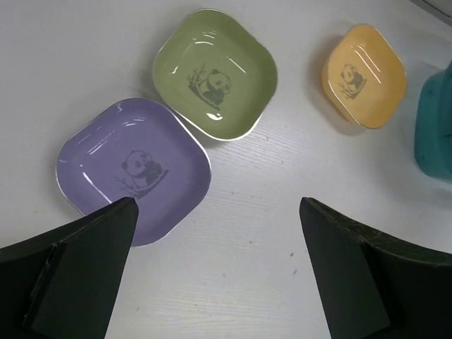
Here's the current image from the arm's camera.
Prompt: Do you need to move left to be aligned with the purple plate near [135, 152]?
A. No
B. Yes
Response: B.

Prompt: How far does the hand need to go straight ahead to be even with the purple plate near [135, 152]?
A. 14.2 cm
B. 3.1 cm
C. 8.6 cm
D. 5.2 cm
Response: A.

